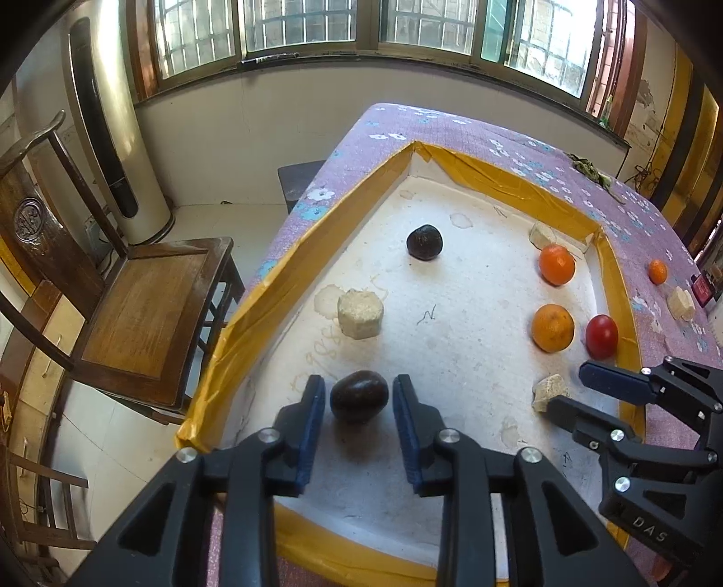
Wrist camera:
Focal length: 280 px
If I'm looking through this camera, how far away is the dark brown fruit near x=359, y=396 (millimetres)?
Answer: 111
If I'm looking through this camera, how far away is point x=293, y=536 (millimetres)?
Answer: 73
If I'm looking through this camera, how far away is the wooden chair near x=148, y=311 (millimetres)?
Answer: 496
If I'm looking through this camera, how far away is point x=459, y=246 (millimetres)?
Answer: 209
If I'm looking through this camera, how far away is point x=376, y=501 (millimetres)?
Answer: 106
